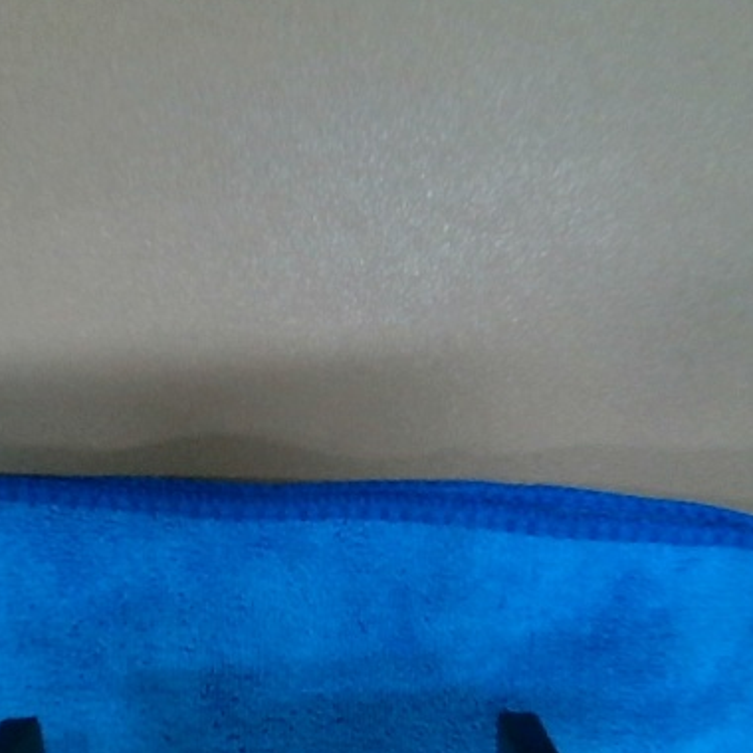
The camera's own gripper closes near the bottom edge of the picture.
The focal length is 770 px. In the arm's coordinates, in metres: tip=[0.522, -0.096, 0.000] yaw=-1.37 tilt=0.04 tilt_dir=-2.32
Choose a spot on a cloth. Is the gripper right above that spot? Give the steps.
Cloth: pixel (280, 708)
Spot straight below the gripper: (272, 722)
Error right in the picture ≈ 0.002 m
Error up in the picture ≈ 0.004 m
Picture right, in the arm's axes = (cos(yaw), sin(yaw)) = (cos(-1.37), sin(-1.37)) = (0.199, -0.980)
Picture up, in the arm's axes = (-sin(yaw), cos(yaw)) = (0.980, 0.199)
Move = error right * picture right + error up * picture up = 0.002 * (0.199, -0.980) + 0.004 * (0.980, 0.199) = (0.004, -0.001) m
Target = tip + move = (0.522, -0.096) + (0.004, -0.001) = (0.526, -0.097) m
Distance to move = sqrt(0.004^2 + (-0.001)^2) = 0.004 m
Lined up (within 0.02 m)? 0.004 < 0.02, so yes
